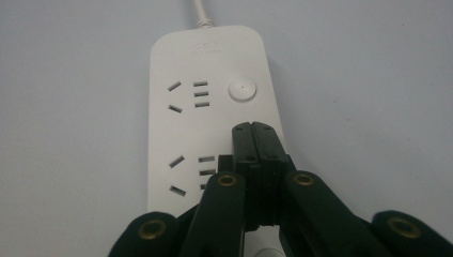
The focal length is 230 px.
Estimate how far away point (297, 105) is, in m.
0.153
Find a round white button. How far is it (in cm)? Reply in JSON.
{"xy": [243, 87], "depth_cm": 12.2}
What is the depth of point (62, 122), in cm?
15.3
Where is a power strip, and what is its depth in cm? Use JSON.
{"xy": [212, 89], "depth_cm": 12.3}
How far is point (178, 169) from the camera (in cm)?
10.8
